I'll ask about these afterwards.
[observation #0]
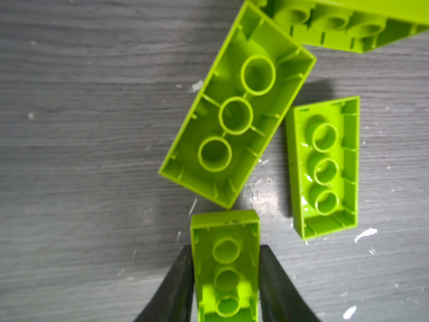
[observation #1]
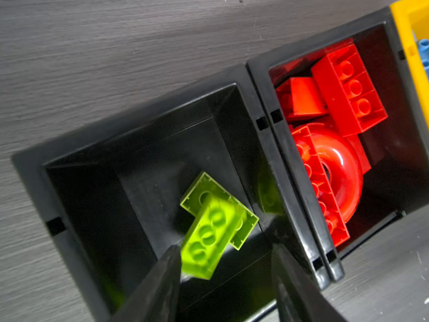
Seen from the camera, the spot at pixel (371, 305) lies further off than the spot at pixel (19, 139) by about 6.3cm.
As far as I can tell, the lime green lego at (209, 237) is 13.4cm from the camera.
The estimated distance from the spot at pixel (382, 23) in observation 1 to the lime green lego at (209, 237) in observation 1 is 18.9cm.
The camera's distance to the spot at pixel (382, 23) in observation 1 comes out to 11.7cm.
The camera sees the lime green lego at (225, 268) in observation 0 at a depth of 8.7cm.
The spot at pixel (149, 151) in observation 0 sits 8.9cm from the camera.
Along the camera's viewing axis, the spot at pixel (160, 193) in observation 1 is 16.7cm out.
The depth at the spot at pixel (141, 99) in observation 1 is 16.5cm.
